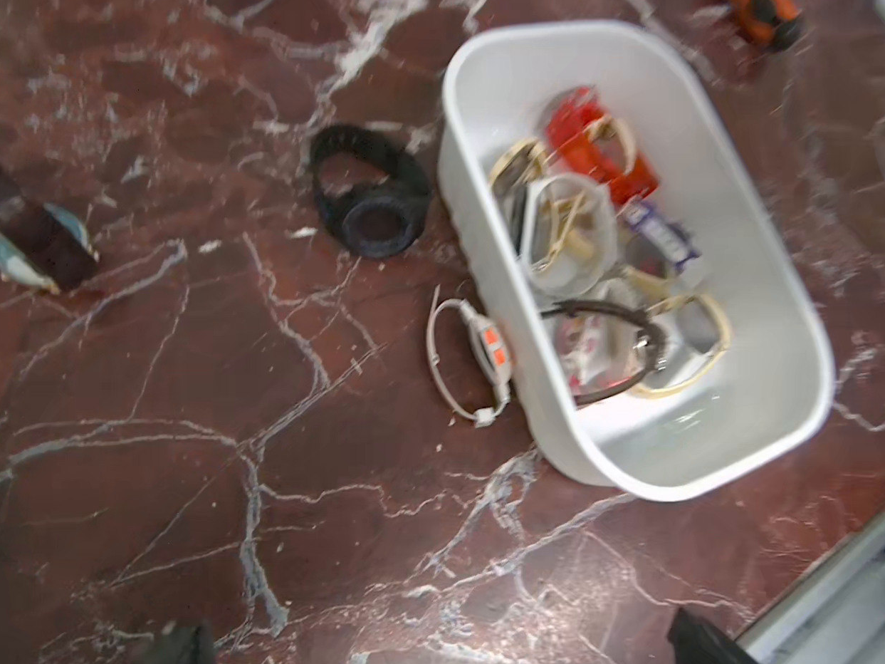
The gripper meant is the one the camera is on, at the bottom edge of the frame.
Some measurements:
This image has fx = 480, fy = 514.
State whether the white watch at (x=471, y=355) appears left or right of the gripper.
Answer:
right
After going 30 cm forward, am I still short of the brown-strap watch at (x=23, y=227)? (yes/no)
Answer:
No
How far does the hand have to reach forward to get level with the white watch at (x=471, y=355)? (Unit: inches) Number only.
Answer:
7.4
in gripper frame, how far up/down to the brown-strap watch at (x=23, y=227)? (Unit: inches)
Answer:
up by 2.0
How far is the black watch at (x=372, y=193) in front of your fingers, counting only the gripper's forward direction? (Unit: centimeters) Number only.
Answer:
19.0
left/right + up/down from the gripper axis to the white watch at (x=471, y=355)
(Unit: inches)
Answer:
right by 0.7, down by 1.2
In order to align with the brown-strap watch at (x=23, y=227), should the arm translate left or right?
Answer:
left
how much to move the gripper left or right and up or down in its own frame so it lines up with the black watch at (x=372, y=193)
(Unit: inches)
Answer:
left by 1.3, up by 2.1
